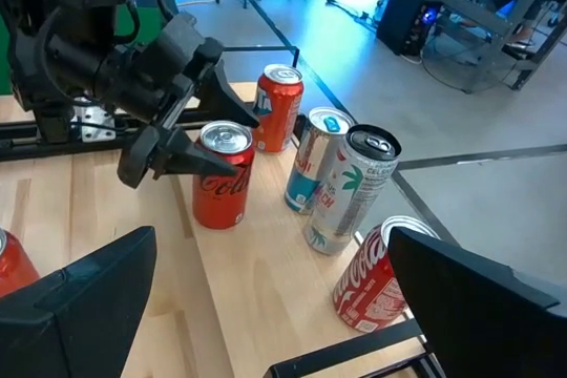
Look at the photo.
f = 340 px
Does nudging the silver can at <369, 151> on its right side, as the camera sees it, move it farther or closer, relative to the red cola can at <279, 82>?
closer
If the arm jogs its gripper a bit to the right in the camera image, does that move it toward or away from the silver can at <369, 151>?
toward
